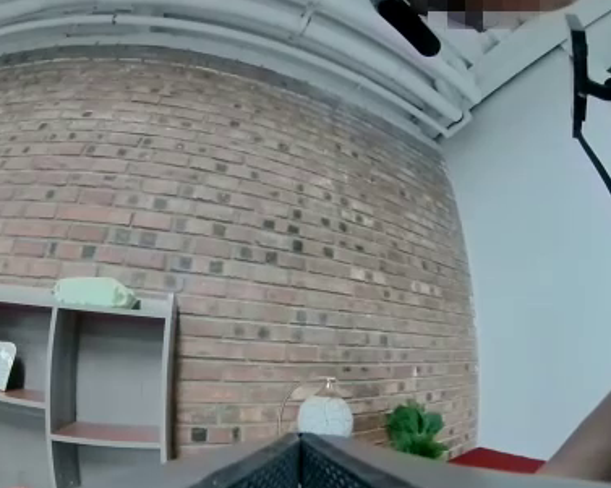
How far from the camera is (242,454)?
73 millimetres

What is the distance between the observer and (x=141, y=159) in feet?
2.40

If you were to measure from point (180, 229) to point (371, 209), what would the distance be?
761 mm

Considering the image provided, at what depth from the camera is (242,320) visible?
2.148 ft

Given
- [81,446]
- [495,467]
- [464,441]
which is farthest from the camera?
[464,441]

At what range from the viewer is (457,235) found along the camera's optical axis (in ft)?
4.42

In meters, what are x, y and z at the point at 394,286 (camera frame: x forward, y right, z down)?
(0.959, 0.363, 0.160)

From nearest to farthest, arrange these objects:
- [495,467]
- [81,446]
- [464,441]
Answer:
[81,446]
[495,467]
[464,441]

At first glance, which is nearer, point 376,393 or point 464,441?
point 376,393

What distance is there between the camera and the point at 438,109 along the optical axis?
1314mm

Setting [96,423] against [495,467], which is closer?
[96,423]

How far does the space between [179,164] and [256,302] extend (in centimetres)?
53.0

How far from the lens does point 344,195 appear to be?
1.03m

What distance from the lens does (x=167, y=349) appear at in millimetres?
429

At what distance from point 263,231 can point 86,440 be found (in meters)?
0.73

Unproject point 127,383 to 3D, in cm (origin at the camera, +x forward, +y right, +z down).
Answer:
(44.9, -44.7, 31.9)

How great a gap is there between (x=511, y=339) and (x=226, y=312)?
131.2cm

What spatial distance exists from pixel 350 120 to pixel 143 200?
1.08m

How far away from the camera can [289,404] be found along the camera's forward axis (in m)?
0.60

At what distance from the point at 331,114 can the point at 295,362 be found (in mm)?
1183

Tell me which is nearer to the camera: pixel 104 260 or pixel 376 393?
pixel 104 260

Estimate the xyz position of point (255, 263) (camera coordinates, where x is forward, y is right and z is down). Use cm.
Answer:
(74.4, -15.4, 5.7)

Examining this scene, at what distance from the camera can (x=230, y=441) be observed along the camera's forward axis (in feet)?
1.62
